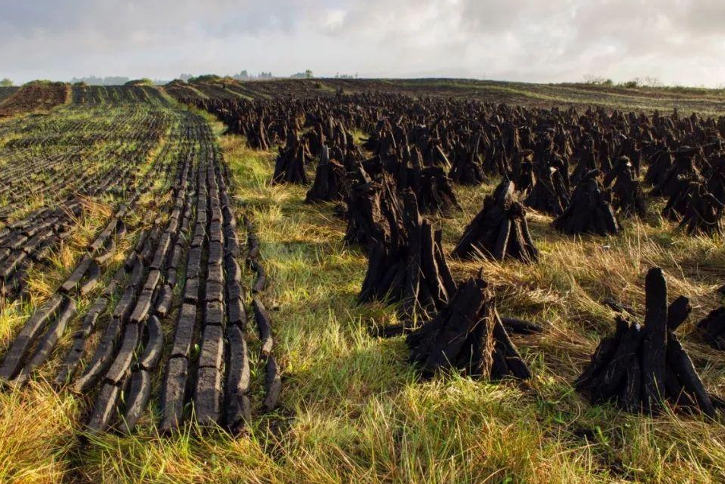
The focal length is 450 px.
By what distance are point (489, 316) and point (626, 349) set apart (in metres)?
0.80

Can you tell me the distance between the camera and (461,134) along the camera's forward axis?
13.2 metres

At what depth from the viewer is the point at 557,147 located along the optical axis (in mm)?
11331

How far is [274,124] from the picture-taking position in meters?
17.9

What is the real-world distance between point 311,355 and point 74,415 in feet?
4.99

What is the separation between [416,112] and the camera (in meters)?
23.5

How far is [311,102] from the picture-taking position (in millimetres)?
31998

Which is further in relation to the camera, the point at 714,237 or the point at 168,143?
the point at 168,143

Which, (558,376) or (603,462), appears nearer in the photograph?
(603,462)

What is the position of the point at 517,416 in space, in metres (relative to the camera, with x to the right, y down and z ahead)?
(0.91, 1.03, 2.70)

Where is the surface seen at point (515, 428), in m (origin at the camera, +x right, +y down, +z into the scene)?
(0.85, 1.03, 2.55)

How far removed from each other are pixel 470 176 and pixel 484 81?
49.1 metres

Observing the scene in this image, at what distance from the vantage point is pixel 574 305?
13.5 ft

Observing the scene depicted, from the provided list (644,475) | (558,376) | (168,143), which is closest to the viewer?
(644,475)

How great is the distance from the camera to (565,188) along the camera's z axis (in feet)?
25.3

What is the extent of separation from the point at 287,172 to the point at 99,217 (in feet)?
13.6

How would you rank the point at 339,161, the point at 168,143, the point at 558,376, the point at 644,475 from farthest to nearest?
the point at 168,143
the point at 339,161
the point at 558,376
the point at 644,475

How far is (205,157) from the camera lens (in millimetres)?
12925

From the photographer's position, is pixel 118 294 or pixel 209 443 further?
pixel 118 294

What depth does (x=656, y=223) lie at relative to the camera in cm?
693

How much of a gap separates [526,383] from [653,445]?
765 mm

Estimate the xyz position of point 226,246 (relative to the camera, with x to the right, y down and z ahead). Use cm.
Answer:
(-170, 6, 565)

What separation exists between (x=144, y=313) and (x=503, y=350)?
2917mm
